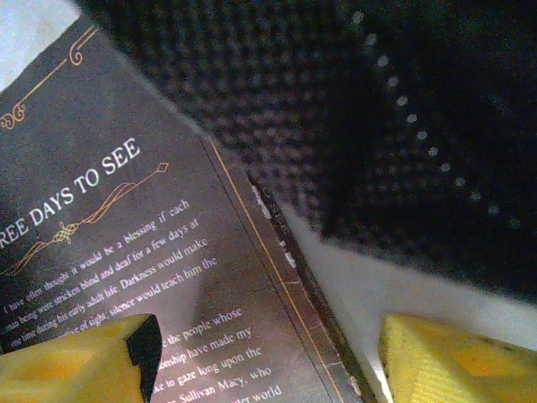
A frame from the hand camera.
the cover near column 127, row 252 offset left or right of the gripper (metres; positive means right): -0.051
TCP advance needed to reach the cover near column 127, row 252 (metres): 0.030
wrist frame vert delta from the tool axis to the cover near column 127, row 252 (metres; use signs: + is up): 0.006
